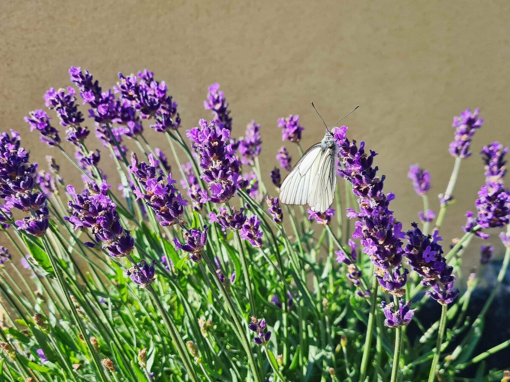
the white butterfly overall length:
6 cm
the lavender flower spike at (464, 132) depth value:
30 cm
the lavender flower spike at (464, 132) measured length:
3 cm
